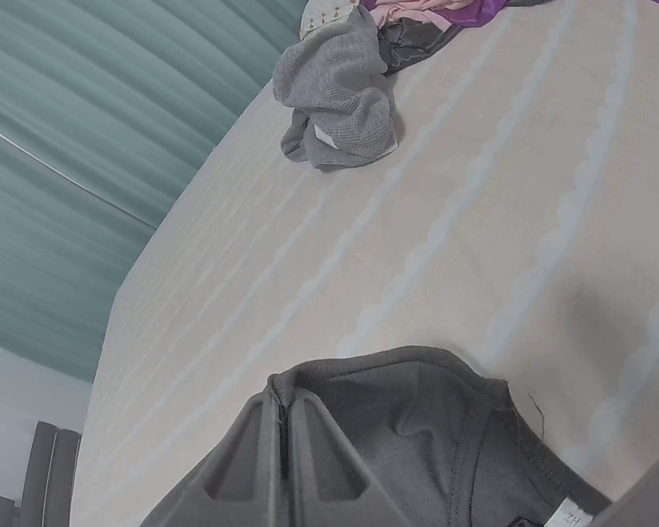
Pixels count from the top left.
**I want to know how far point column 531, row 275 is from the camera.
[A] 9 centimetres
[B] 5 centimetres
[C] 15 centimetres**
[C]

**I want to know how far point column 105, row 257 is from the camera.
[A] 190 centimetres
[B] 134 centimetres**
[B]

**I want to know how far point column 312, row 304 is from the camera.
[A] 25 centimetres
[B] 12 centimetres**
[A]

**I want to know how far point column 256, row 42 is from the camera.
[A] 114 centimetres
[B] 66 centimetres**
[A]

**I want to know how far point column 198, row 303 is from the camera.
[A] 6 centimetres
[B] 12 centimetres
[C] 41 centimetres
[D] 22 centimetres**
[C]

